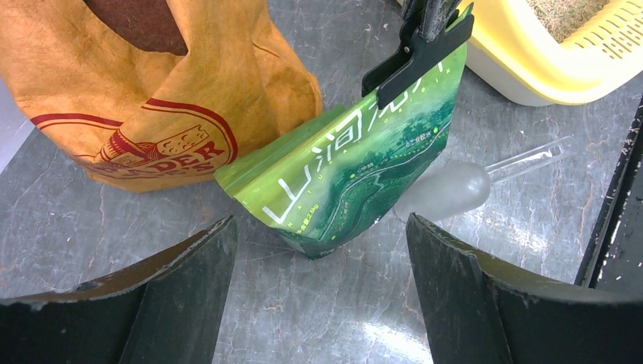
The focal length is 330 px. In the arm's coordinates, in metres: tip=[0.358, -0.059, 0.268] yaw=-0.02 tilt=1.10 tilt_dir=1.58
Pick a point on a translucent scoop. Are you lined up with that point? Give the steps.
Translucent scoop: at (447, 192)
Going straight down, the gripper lands at: (333, 238)
Offset right in the image ≈ 0.134 m
Offset up in the image ≈ 0.058 m
Image right, in the arm's axes = (cos(yaw), sin(yaw)) = (cos(-0.02), sin(-0.02)) = (1.000, -0.020)
Image up, in the arm's axes = (-sin(yaw), cos(yaw)) = (0.020, 1.000)
Move = offset right × image right + offset up × image up = 0.134 × (1.000, -0.020) + 0.058 × (0.020, 1.000) = (0.135, 0.055) m
Goal = tip + move = (0.358, -0.059) + (0.135, 0.055) = (0.493, -0.004) m
Length of the move = √(0.135² + 0.055²) = 0.146 m
Lined up (within 0.02 m)? 0.146 ≥ 0.02, so no
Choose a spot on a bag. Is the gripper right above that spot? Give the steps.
Bag: at (152, 114)
Going straight down, the gripper lands at: (333, 238)
Offset right in the image ≈ -0.121 m
Offset up in the image ≈ 0.081 m
Image right, in the arm's axes = (cos(yaw), sin(yaw)) = (cos(-0.02), sin(-0.02)) = (1.000, -0.020)
Image up, in the arm's axes = (-sin(yaw), cos(yaw)) = (0.020, 1.000)
Move = offset right × image right + offset up × image up = -0.121 × (1.000, -0.020) + 0.081 × (0.020, 1.000) = (-0.119, 0.083) m
Goal = tip + move = (0.358, -0.059) + (-0.119, 0.083) = (0.239, 0.024) m
Length of the move = √((-0.119)² + 0.083²) = 0.145 m
Lined up (within 0.02 m)? 0.145 ≥ 0.02, so no
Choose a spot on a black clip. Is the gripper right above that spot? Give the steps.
Black clip: at (421, 53)
Going straight down, the gripper lands at: (333, 238)
Offset right in the image ≈ 0.063 m
Offset up in the image ≈ 0.118 m
Image right, in the arm's axes = (cos(yaw), sin(yaw)) = (cos(-0.02), sin(-0.02)) = (1.000, -0.020)
Image up, in the arm's axes = (-sin(yaw), cos(yaw)) = (0.020, 1.000)
Move = offset right × image right + offset up × image up = 0.063 × (1.000, -0.020) + 0.118 × (0.020, 1.000) = (0.065, 0.117) m
Goal = tip + move = (0.358, -0.059) + (0.065, 0.117) = (0.423, 0.058) m
Length of the move = √(0.065² + 0.117²) = 0.134 m
Lined up (within 0.02 m)? 0.134 ≥ 0.02, so no
